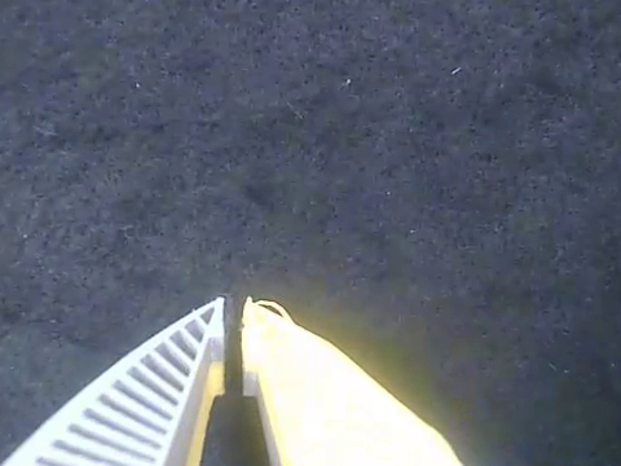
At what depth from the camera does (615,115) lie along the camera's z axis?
0.148 meters

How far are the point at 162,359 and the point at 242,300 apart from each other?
0.037 meters

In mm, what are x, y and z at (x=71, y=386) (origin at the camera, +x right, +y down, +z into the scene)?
(-57, 36, 139)

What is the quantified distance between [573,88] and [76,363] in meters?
0.139

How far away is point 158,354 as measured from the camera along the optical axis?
10.8 cm

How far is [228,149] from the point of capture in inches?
5.75

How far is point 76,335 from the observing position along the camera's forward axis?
14.0 cm

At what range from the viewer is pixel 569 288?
143mm

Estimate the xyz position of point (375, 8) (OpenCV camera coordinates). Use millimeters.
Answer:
(17, -57, 151)

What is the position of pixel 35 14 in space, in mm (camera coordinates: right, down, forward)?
(-71, -56, 150)

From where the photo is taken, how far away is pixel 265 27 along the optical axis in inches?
5.90

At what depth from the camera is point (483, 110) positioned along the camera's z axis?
0.148 meters

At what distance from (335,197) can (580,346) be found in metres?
0.067

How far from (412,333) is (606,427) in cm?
4.9

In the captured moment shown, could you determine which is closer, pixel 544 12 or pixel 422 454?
pixel 422 454

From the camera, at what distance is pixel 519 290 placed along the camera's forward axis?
0.143 meters

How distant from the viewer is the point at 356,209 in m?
0.145

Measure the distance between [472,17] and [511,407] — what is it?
96 millimetres

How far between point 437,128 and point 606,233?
0.047 metres

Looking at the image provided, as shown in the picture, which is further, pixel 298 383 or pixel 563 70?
pixel 563 70

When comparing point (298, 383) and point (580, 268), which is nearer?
point (298, 383)
